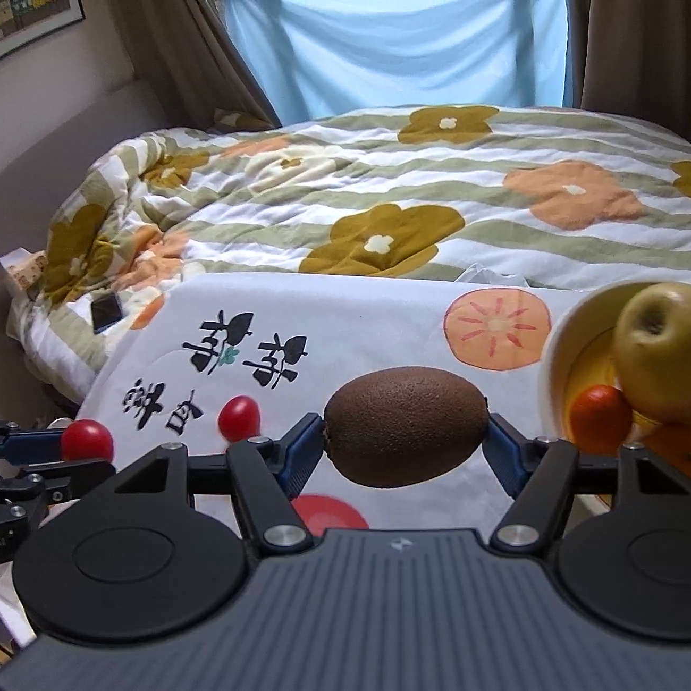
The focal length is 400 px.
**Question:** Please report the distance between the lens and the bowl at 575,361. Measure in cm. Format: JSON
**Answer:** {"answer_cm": 25.0}

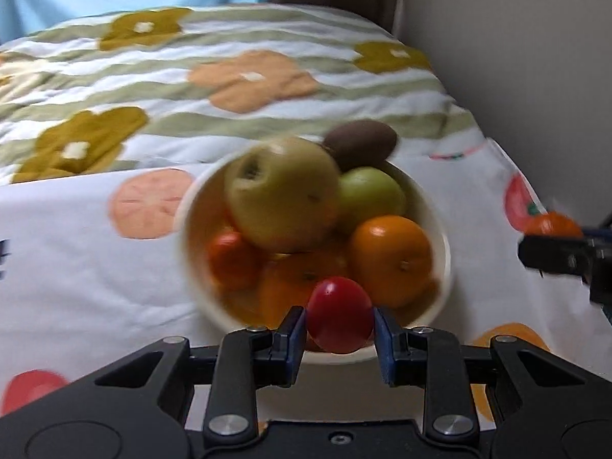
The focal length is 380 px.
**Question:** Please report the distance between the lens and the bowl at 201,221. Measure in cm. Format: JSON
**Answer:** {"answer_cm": 27.1}

